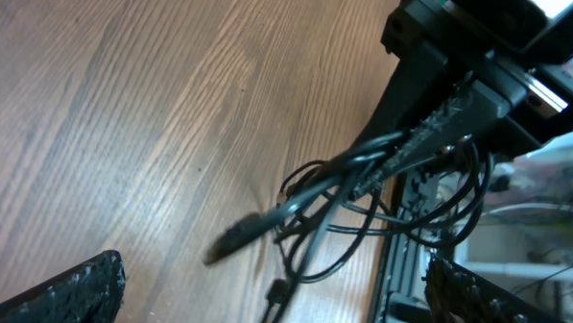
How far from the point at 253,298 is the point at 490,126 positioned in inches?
13.54

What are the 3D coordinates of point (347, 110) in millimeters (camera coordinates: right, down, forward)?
(103, -86, 526)

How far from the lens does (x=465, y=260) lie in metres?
1.74

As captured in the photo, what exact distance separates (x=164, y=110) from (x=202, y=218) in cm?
14.8

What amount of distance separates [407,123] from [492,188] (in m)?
1.81

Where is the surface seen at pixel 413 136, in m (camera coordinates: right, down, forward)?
(0.058, -0.012, 0.145)

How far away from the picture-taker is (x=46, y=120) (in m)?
0.34

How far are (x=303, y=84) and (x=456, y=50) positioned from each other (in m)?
0.37

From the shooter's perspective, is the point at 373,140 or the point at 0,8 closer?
the point at 373,140

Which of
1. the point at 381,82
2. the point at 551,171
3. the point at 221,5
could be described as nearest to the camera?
the point at 221,5

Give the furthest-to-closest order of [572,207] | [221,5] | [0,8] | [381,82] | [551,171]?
[551,171]
[572,207]
[381,82]
[221,5]
[0,8]

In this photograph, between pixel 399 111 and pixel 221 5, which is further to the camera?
pixel 221 5

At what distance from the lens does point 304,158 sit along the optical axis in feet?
1.54

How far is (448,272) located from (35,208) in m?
0.39

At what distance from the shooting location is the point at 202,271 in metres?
0.38

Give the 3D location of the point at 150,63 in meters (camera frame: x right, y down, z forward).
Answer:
(-0.179, -0.128, 0.403)

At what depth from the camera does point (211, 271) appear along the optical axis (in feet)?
1.24

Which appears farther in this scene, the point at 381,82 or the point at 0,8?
the point at 381,82

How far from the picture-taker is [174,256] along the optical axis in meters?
0.36

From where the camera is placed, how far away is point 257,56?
475mm

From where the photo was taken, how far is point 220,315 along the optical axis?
14.64 inches

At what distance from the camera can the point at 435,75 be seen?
0.466 feet

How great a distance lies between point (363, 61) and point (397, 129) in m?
0.46
